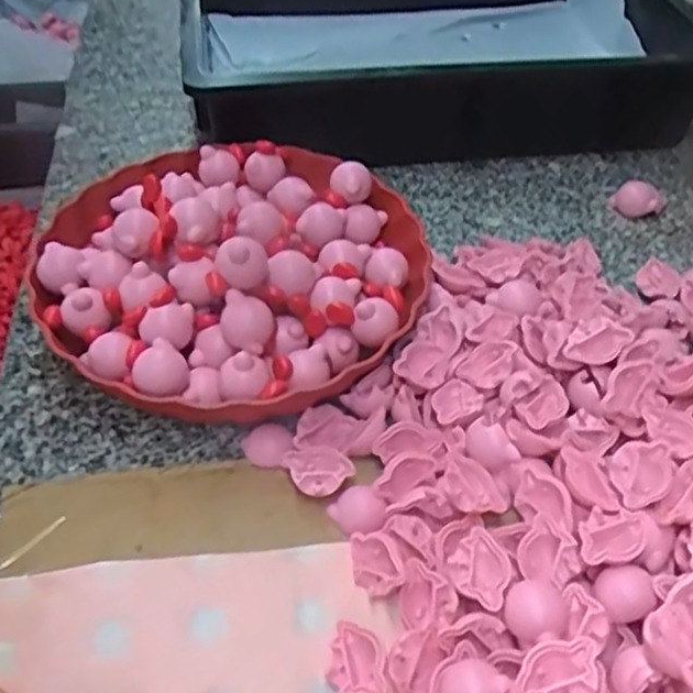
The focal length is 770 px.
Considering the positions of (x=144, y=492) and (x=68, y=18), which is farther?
(x=68, y=18)

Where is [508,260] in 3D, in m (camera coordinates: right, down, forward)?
(0.104, -0.056, 0.489)

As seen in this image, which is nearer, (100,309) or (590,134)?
(100,309)

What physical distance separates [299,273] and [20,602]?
0.220 meters

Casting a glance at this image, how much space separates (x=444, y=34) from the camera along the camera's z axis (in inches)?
29.77

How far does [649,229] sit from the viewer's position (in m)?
0.578

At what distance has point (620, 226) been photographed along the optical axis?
0.581m

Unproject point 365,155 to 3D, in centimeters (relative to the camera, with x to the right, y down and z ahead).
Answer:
(1.6, -16.0, 63.8)

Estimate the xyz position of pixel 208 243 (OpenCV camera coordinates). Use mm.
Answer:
(-80, -60, 444)

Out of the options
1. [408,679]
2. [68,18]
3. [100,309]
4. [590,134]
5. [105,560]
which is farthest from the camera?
[68,18]

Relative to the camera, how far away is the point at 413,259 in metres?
0.493

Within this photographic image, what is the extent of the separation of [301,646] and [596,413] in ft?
0.645

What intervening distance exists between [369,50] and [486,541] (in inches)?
20.59

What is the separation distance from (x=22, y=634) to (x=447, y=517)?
0.205 meters

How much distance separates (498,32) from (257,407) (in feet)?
1.804

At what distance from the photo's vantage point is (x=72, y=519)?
0.393 meters

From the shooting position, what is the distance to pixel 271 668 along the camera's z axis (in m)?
0.347

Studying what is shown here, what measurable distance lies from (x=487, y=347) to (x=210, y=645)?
21.5 centimetres

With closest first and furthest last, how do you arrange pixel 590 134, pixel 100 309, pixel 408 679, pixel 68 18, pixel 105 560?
pixel 408 679
pixel 105 560
pixel 100 309
pixel 590 134
pixel 68 18

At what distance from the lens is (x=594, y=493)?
0.376 metres

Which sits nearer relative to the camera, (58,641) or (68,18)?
(58,641)

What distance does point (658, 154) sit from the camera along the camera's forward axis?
64.5 cm

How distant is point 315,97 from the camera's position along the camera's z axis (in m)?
0.569
